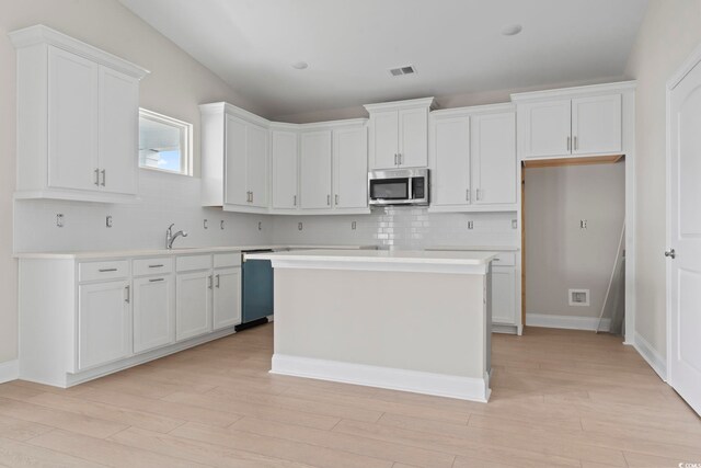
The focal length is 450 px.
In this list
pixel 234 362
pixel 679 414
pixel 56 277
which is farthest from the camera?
pixel 234 362

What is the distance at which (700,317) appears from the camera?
8.27 ft

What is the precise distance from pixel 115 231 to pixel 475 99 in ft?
13.6

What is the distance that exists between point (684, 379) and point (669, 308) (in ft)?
1.57

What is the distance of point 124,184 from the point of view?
372cm

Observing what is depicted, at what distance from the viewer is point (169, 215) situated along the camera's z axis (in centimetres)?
464

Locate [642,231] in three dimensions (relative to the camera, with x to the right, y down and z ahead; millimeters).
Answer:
(2594, -19, 4023)

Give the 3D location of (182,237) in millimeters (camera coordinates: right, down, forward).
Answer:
(-1785, 35, 4805)

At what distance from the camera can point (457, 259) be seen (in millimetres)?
2736

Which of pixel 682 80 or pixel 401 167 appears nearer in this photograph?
pixel 682 80

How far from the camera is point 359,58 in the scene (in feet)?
15.7

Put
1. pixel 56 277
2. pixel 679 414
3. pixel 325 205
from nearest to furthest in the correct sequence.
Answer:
1. pixel 679 414
2. pixel 56 277
3. pixel 325 205

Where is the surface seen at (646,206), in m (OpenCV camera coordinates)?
(2.54, -0.23, 3.88)

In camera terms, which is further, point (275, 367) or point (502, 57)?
point (502, 57)

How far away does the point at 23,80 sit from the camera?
3.25m

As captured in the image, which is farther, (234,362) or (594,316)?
(594,316)

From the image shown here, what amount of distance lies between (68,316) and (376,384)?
2161 mm

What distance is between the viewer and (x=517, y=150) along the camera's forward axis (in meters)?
4.80

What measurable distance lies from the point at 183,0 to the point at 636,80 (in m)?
4.24

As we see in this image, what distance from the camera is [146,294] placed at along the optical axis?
3.67 metres

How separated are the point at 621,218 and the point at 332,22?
11.9 ft

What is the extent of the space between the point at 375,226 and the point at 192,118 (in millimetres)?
2544

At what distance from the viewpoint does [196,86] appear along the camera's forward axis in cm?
502
